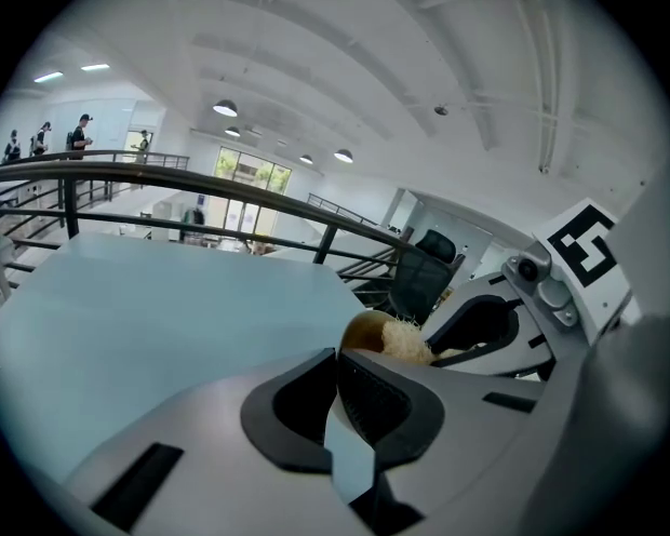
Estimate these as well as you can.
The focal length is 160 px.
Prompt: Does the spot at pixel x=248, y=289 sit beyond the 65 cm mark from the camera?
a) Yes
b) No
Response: b)

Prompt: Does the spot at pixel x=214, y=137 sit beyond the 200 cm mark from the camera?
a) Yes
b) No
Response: a)

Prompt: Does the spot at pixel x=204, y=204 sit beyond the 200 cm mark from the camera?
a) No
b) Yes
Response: b)

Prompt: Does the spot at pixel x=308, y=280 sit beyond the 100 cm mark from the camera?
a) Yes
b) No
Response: b)

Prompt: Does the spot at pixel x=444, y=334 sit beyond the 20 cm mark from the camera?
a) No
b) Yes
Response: a)

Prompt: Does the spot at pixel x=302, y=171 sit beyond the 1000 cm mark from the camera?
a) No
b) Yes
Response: a)

